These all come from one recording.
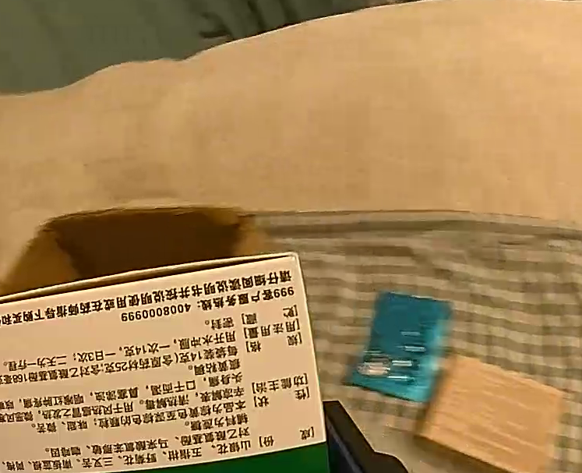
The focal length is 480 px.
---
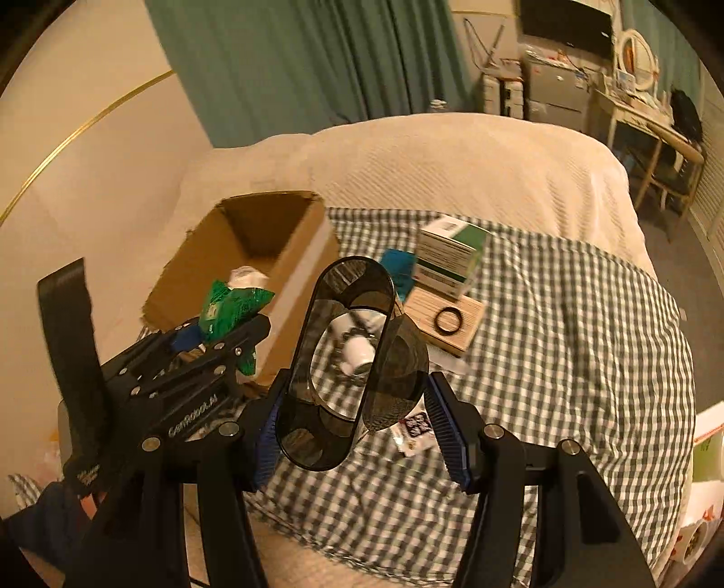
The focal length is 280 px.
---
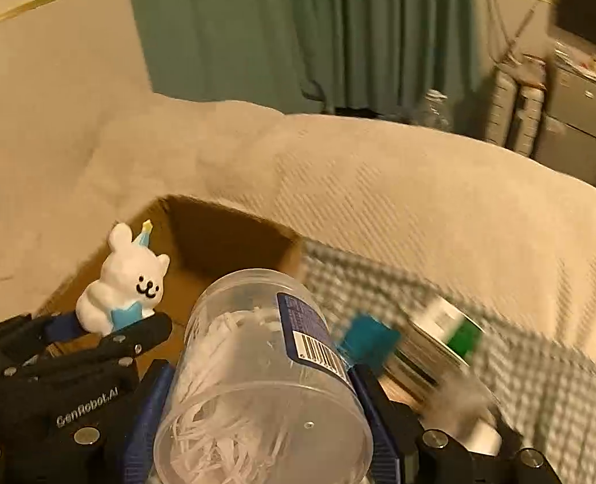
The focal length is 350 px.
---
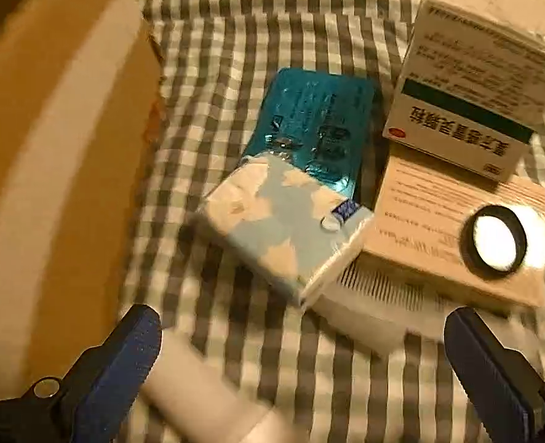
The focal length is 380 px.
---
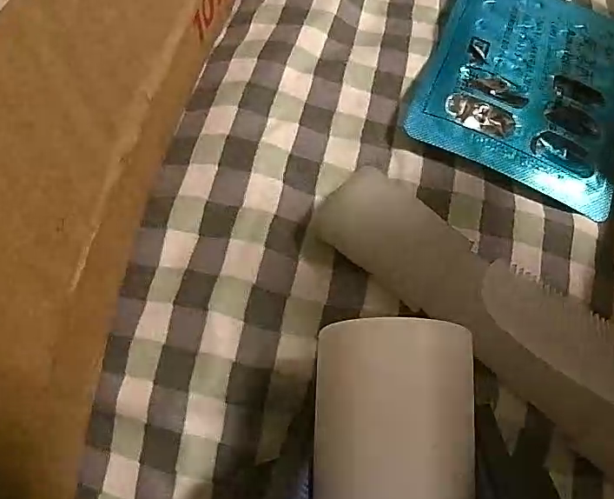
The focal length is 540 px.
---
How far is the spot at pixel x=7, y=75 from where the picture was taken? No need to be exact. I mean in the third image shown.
24 inches
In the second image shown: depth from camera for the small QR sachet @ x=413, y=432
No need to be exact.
12 inches
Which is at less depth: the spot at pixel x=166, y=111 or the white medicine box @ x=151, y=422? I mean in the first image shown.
the white medicine box @ x=151, y=422
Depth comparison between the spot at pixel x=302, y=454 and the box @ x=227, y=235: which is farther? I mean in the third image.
the box @ x=227, y=235
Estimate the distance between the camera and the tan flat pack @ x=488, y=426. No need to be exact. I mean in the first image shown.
12 inches
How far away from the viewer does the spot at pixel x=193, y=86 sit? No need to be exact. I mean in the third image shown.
50 inches
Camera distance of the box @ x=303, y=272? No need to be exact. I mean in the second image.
14 inches
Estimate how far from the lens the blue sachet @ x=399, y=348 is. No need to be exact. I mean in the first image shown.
15 inches
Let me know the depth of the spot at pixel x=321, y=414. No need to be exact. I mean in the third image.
3 inches
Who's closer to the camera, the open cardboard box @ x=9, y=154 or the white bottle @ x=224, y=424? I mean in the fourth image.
the open cardboard box
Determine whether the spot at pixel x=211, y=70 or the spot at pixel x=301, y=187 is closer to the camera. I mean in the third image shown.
the spot at pixel x=301, y=187
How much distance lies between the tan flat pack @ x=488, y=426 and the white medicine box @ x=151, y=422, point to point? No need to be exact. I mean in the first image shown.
12 inches
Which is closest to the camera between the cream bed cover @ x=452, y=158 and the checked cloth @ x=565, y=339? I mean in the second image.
the checked cloth
